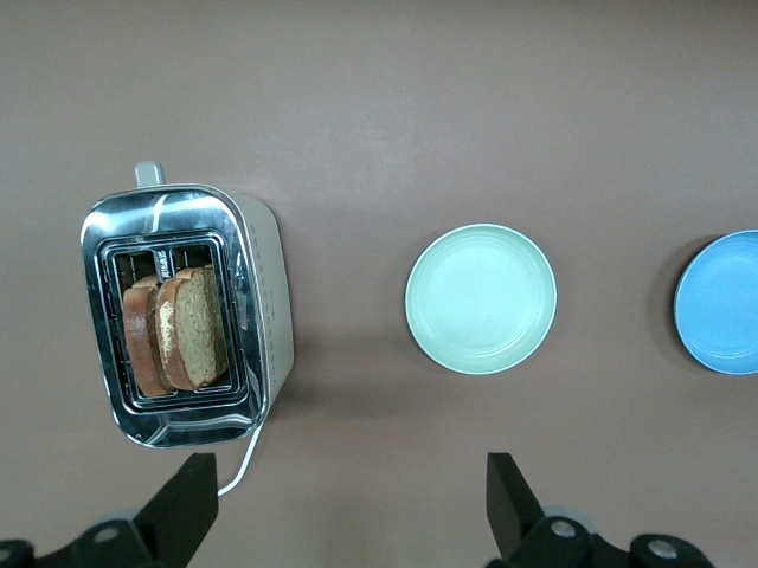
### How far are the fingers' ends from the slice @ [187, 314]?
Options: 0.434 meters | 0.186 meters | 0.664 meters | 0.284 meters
0.284 meters

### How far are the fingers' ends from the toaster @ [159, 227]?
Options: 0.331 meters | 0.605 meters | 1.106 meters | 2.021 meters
0.331 meters

